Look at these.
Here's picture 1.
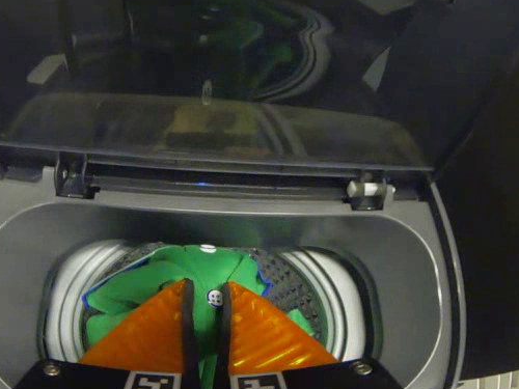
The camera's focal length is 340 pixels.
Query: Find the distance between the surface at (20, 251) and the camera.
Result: Approximately 7.6in
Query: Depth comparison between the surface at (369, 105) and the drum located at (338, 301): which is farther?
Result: The drum located at (338, 301)
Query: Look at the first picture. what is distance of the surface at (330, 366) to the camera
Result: Approximately 3.2in
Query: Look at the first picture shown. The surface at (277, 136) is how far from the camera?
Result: Approximately 8.2in
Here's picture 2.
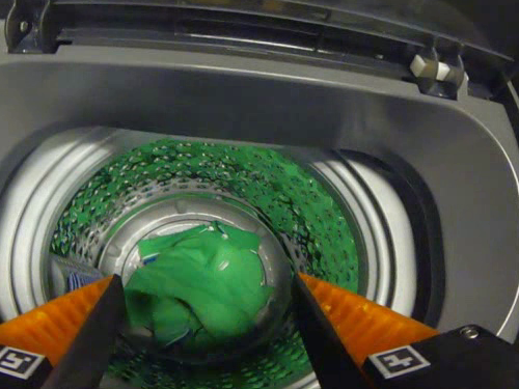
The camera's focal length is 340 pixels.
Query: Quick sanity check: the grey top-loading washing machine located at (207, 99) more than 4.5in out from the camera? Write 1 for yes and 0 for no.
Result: 1
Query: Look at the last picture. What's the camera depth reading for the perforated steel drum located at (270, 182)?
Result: Approximately 7.5in
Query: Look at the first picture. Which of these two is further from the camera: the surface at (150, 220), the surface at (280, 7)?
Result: The surface at (150, 220)
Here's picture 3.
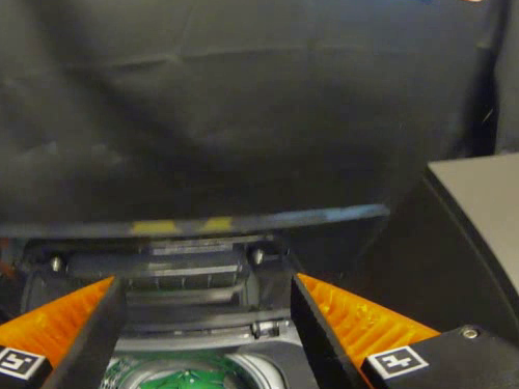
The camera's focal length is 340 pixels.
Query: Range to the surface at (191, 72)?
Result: Approximately 24.0in
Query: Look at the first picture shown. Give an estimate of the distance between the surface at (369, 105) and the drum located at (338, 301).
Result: Approximately 7.2in
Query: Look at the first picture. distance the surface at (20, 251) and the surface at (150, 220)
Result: Approximately 4.0in
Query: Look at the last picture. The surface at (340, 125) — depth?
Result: Approximately 33.2in
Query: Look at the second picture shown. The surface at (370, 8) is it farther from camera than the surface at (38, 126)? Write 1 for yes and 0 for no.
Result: 0
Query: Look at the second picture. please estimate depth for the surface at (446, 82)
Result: Approximately 6.1in
